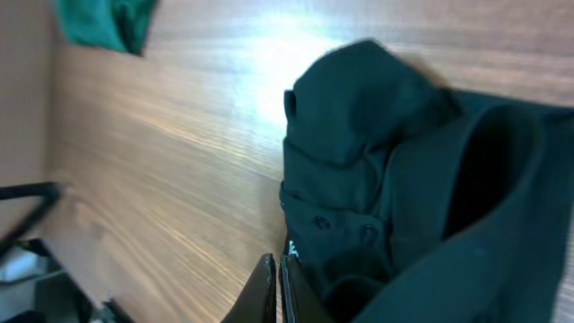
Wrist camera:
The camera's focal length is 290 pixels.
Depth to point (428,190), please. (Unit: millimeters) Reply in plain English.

The depth is 175 mm.

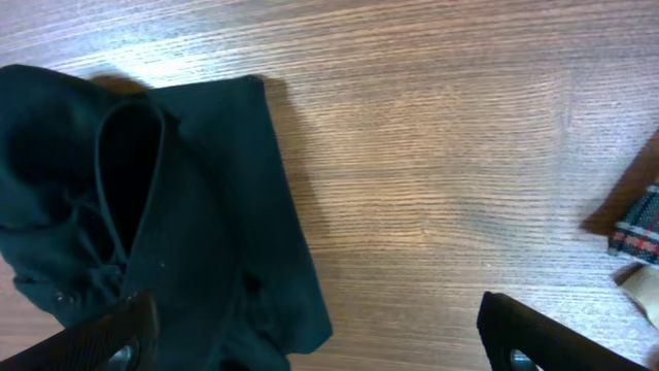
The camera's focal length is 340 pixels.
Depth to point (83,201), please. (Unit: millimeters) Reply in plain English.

The depth is 205 mm.

